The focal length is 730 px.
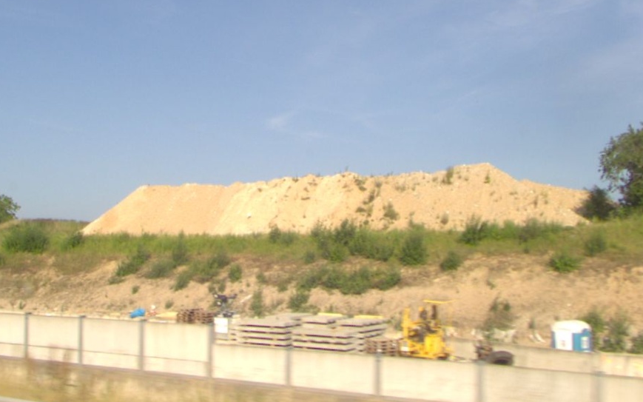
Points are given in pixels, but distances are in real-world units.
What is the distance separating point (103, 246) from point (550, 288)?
131 ft

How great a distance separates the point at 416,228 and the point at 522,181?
20797 mm

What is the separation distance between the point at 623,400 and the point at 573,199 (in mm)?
65613

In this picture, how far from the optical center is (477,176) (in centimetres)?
6849

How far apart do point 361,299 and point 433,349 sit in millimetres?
16818

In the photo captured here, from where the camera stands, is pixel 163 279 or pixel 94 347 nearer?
pixel 94 347

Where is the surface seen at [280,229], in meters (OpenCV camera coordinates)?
(-3.40, 2.26, 57.99)

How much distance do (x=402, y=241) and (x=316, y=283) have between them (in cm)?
734

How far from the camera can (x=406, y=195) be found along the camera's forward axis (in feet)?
227

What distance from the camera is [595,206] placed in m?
73.5

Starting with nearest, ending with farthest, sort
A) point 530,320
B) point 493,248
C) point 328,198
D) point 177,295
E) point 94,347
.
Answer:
point 94,347, point 530,320, point 493,248, point 177,295, point 328,198

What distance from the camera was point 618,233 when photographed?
4741 centimetres

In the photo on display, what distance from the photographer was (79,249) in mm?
66013

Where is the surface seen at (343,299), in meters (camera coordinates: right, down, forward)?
(1.36, 6.23, 47.85)

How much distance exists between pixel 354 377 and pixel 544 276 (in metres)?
29.3

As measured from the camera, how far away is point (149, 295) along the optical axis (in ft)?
178

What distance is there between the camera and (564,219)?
6109cm

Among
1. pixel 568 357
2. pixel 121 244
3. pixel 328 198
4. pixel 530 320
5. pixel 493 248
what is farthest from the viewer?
pixel 328 198

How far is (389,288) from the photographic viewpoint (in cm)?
4779

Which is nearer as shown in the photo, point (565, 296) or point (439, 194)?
point (565, 296)

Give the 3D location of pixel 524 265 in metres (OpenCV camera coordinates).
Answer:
(12.44, 3.92, 46.35)

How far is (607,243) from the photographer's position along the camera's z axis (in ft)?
151

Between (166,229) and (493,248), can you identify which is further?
(166,229)
